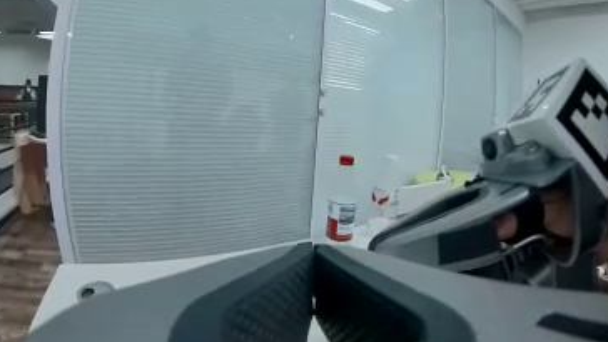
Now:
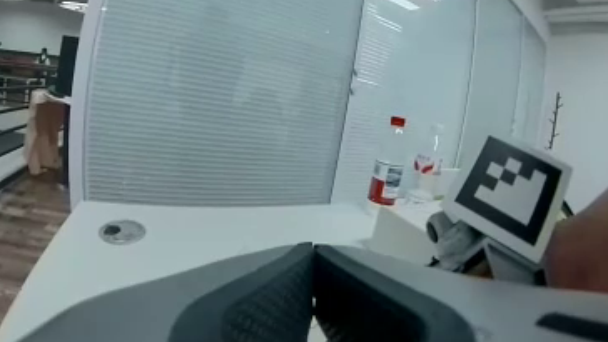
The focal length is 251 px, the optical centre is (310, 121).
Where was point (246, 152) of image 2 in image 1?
[221, 172]
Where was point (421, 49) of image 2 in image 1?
[394, 52]
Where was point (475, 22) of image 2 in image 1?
[449, 19]
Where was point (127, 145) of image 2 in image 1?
[106, 176]
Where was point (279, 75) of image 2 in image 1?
[247, 95]
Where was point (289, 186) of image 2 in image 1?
[267, 200]
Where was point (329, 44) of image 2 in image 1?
[297, 58]
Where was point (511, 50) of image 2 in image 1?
[490, 43]
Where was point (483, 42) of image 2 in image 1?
[459, 38]
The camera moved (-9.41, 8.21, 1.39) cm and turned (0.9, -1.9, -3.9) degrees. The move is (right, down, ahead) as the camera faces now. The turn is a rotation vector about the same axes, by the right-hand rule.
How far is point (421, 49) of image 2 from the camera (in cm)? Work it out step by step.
Match in image 1: (394, 52)
Lens distortion: too large to triangulate
Depth ≈ 142.7 cm
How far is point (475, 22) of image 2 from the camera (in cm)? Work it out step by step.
Match in image 1: (449, 19)
Lens distortion: too large to triangulate
Depth ≈ 168.4 cm
